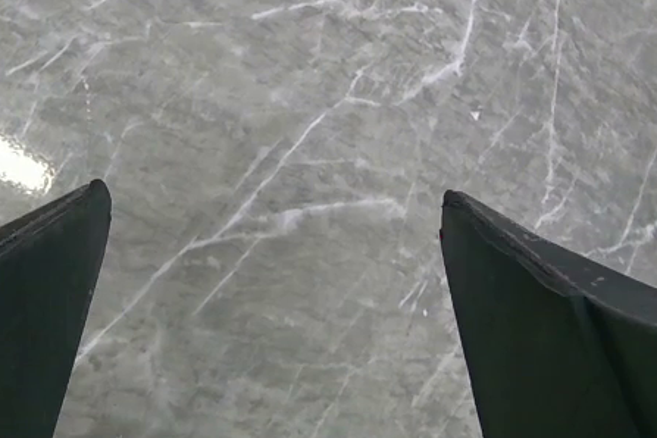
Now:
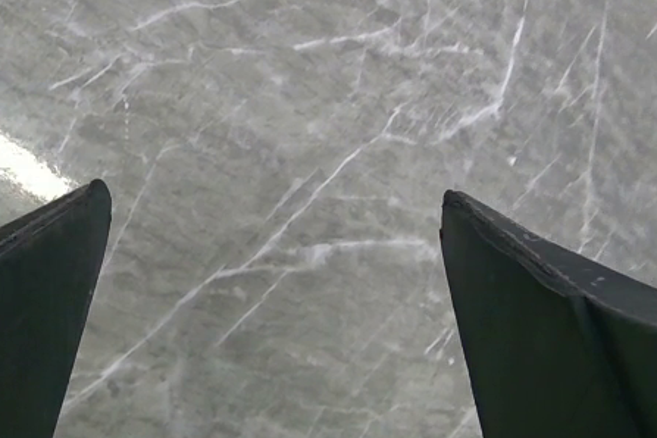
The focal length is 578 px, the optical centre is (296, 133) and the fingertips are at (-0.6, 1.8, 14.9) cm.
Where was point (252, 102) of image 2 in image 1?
[213, 74]
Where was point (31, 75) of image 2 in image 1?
out of view
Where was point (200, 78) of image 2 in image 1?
[159, 54]
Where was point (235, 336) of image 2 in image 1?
[211, 304]
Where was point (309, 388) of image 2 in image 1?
[288, 348]
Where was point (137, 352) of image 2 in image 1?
[116, 326]
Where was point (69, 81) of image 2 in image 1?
[26, 65]
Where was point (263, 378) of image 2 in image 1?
[243, 342]
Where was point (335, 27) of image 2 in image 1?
out of view
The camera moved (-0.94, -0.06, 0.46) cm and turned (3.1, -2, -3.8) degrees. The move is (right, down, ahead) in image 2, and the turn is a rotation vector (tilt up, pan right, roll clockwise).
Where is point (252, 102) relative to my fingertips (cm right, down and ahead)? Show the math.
Match in image 1: (213, 74)
Lens distortion: small
Corrected for the turn = (213, 74) rotated by (-3.1, 2, 3.8) degrees = (237, 101)
Shift in x = 237 − 252 = -15 px
Pixels from centre = 237 − 296 = -59 px
Depth = (focal length × move right − pixels from centre × move ahead) ÷ shift = (578 × (-0.94) − (-59) × 0.46) ÷ (-15) = (-543.32 − (-27.14)) ÷ (-15) = -516.18 ÷ (-15) = 34.4 cm
Right of the camera = (x − centre x) × depth ÷ focal length = (252 − 296) × 34.4 ÷ 578 = -2.6 cm
Down from the camera = (y − centre y) × depth ÷ focal length = (102 − 133) × 34.4 ÷ 578 = -1.8 cm
Offset = (right, down, depth) − fingertips = (-2.6, -1.8, 34.4) − (-0.6, 1.8, 14.9) = (-2.0, -3.6, 19.5) cm
Is that point where the fingertips would close? no
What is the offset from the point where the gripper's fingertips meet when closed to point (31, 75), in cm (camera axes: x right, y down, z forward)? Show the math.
Match in image 1: out of view, so can't triangulate
Depth by eye ≈ 29.4 cm
Right of the camera = (x − centre x) × depth ÷ focal length = (31 − 296) × 29.4 ÷ 578 = -13.5 cm
Down from the camera = (y − centre y) × depth ÷ focal length = (75 − 133) × 29.4 ÷ 578 = -3.0 cm
Offset = (right, down, depth) − fingertips = (-13.5, -3.0, 29.4) − (-0.6, 1.8, 14.9) = (-12.9, -4.8, 14.5) cm
Is that point where the fingertips would close? no
